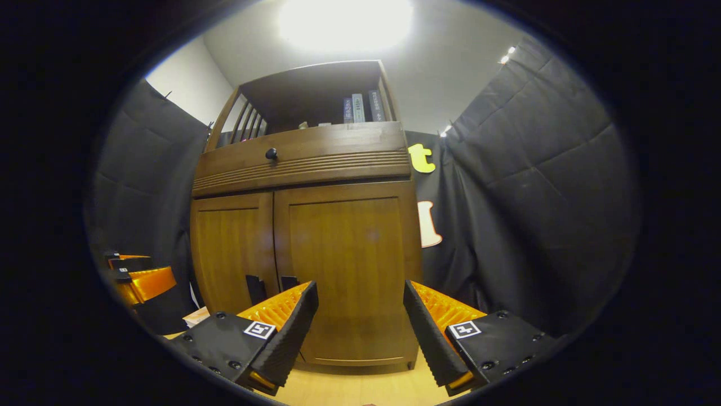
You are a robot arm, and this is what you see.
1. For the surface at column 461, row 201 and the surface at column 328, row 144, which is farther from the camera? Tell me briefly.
The more distant is the surface at column 461, row 201.
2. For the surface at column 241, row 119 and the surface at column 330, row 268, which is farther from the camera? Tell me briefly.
The more distant is the surface at column 241, row 119.
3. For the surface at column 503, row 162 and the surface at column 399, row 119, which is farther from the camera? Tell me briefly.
The more distant is the surface at column 503, row 162.
